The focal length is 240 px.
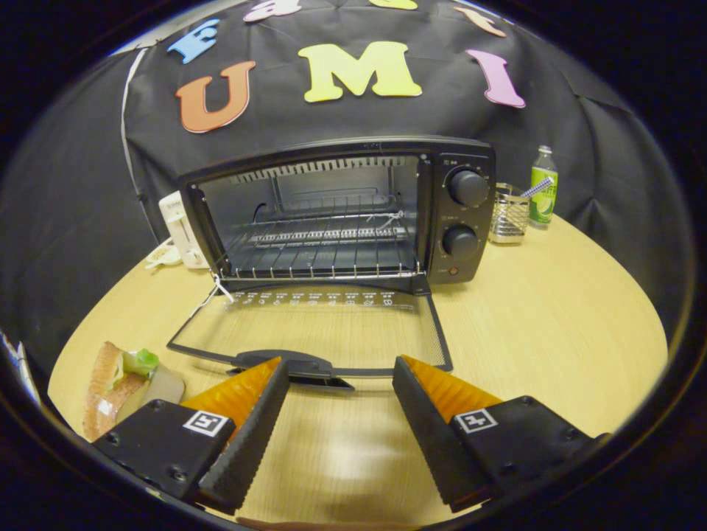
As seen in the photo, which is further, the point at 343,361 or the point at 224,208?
the point at 224,208

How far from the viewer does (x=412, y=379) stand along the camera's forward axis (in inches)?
4.41

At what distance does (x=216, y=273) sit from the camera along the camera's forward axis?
11.54 inches

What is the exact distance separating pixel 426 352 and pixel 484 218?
17.7 cm

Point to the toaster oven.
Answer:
(343, 214)

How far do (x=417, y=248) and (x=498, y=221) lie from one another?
229 mm

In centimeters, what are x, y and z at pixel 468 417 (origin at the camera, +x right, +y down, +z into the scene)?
(4.5, 6.5, 6.5)

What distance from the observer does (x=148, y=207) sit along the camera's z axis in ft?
2.238

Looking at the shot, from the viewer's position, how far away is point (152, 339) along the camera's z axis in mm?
243

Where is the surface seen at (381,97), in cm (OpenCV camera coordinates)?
(9.3, -57.5, 54.7)

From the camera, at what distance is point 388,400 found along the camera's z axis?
19.1cm

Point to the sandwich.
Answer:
[126, 383]

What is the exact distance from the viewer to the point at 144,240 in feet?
2.296

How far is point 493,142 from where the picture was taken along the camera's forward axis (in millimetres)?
577

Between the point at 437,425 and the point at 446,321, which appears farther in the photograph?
the point at 446,321

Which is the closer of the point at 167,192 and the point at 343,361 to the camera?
the point at 343,361

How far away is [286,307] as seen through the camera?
0.318m

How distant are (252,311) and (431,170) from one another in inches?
11.66

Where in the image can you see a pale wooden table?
(549, 332)

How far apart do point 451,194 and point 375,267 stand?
0.437ft

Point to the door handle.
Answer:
[295, 366]
